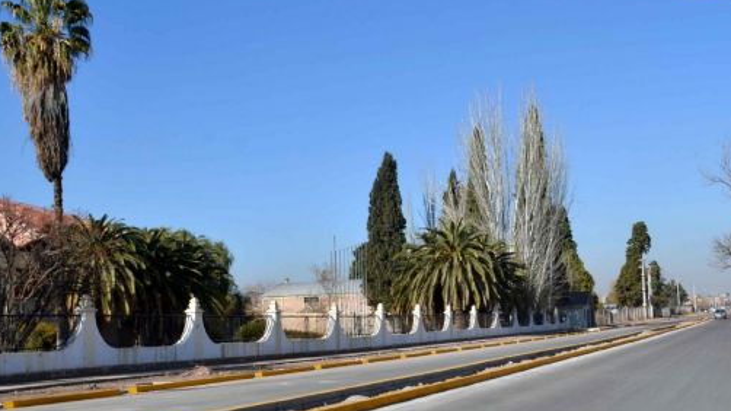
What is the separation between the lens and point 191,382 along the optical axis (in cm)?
2233

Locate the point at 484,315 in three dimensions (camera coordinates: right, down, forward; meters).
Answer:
(8.34, 7.73, 66.51)

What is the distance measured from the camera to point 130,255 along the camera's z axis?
33611 millimetres

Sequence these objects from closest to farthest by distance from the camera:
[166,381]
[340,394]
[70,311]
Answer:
[340,394]
[166,381]
[70,311]

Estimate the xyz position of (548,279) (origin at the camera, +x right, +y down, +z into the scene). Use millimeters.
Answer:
(14931, 6006, 77042)

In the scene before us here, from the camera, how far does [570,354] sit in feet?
103

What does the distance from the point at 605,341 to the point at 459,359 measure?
14.9 m

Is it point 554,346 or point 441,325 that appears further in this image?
point 441,325

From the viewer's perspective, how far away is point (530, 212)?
238ft

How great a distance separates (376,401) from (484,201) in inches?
2241

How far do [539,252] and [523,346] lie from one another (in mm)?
31844

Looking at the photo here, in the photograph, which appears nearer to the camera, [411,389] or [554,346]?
[411,389]

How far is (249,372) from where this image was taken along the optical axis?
26.4 m

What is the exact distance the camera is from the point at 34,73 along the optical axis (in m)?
34.3

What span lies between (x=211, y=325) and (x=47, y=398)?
17311 millimetres

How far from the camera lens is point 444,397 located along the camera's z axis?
1800 cm

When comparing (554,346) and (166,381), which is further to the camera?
(554,346)

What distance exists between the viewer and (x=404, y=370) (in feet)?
83.2

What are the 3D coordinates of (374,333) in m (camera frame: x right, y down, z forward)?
(0.49, 6.54, 48.87)

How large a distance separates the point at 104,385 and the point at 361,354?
62.1 feet

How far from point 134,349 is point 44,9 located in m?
13.2

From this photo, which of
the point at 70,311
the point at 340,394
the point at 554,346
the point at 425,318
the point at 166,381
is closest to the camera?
the point at 340,394

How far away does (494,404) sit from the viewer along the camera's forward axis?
53.3 ft
